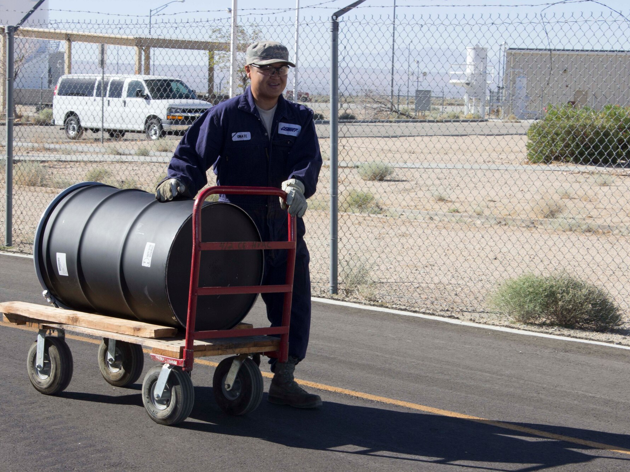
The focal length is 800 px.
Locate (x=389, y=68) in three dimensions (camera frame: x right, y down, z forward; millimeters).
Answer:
(851, -1907, 9112)

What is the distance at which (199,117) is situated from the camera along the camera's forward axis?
4.82 meters

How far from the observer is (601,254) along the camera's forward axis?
36.2 ft

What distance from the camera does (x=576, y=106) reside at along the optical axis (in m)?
25.3

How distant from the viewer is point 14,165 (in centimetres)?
1873

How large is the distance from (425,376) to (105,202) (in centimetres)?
244

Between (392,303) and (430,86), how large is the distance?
3112 millimetres

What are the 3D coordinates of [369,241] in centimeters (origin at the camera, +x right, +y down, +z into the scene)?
(81, 8, 1177)

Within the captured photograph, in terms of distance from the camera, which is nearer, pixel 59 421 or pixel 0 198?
pixel 59 421

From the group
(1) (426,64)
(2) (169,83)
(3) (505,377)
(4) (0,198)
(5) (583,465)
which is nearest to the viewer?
(5) (583,465)

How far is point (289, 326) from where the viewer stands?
4607 millimetres

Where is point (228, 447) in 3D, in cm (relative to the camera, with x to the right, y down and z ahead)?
(-45, 109, 412)

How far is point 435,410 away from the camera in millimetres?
4839

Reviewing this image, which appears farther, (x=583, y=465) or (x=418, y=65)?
(x=418, y=65)

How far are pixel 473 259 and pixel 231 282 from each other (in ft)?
21.6

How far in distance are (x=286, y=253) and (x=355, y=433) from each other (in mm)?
1114

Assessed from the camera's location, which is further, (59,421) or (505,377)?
(505,377)

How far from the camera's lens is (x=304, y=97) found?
41.8 feet

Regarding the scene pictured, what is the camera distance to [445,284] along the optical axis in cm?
899

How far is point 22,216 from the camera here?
13227mm

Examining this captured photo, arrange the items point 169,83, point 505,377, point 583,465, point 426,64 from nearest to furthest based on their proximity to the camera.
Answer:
1. point 583,465
2. point 505,377
3. point 426,64
4. point 169,83

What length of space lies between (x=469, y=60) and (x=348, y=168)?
40.3 ft

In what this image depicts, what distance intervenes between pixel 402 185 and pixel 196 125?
46.3ft
